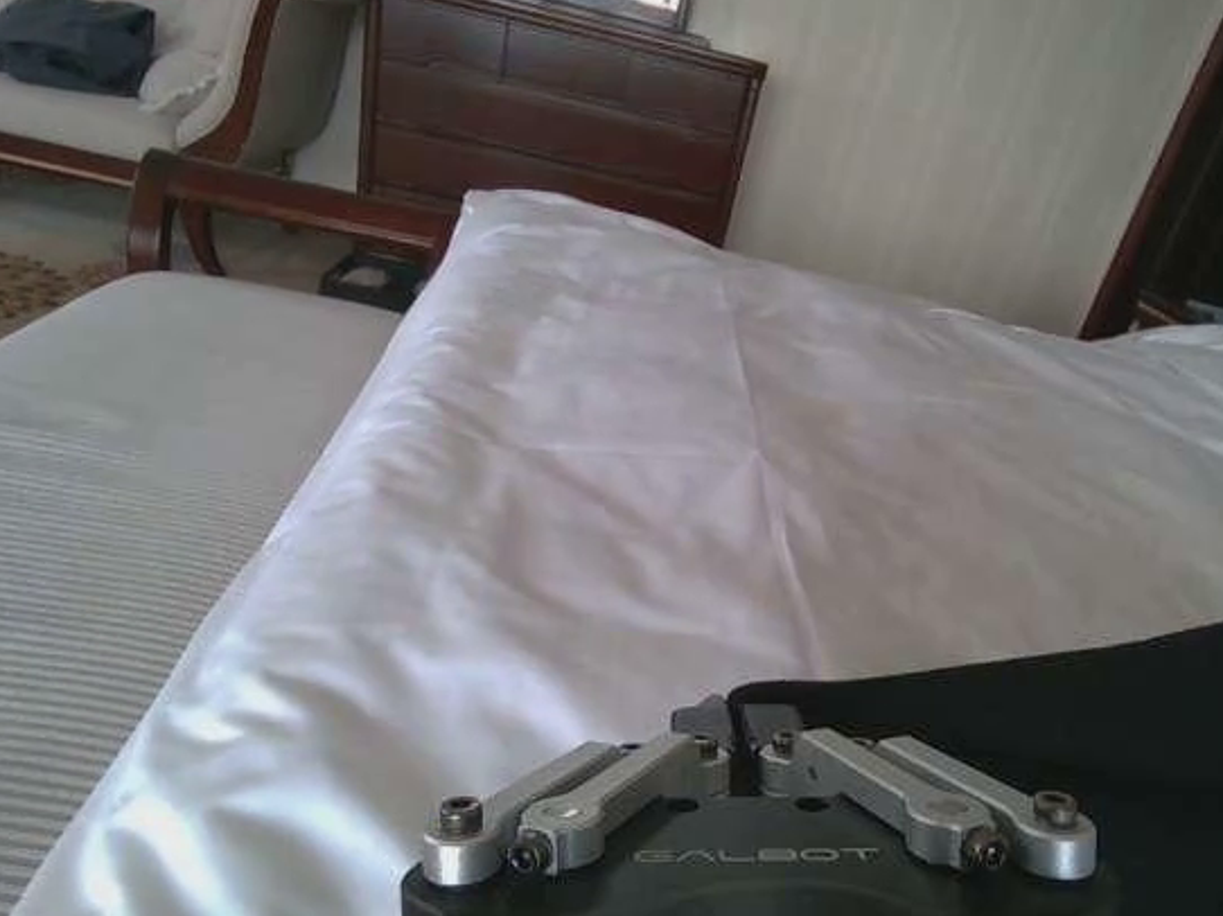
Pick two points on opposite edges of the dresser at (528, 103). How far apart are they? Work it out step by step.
Actual size ≈ 114.2 cm
Edge pixels: (365, 81), (747, 134)
Size in pixels = √((747 - 365)² + (134 - 81)²) = 386 px
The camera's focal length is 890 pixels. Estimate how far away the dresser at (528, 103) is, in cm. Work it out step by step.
Depth = focal length × actual size / size in pixels = 890 × 114.2 / 386 = 263.3 cm
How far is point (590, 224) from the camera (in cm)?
128.9
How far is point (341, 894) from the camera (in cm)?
31.4
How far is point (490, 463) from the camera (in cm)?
64.1
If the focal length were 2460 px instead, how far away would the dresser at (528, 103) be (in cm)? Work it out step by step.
Depth = focal length × actual size / size in pixels = 2460 × 114.2 / 386 = 727.8 cm
